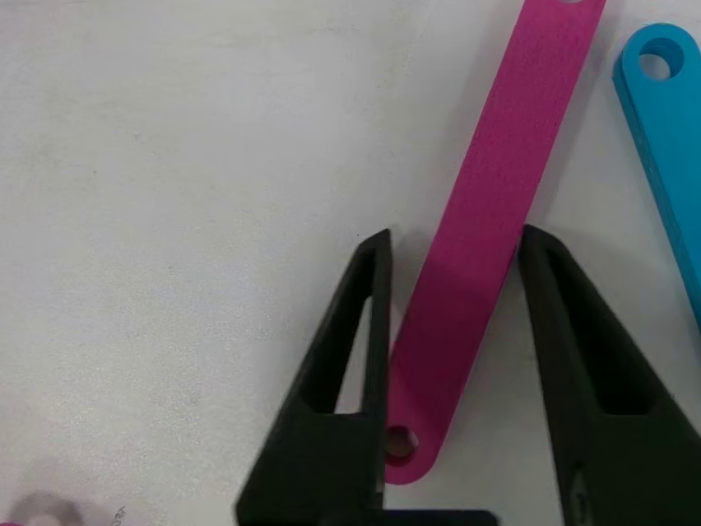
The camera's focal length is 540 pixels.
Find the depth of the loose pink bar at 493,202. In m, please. ~0.11 m.
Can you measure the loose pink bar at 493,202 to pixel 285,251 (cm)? ~5 cm.
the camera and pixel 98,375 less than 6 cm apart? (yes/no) No.
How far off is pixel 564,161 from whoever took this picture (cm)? ~12 cm.
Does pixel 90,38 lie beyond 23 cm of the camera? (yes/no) No.
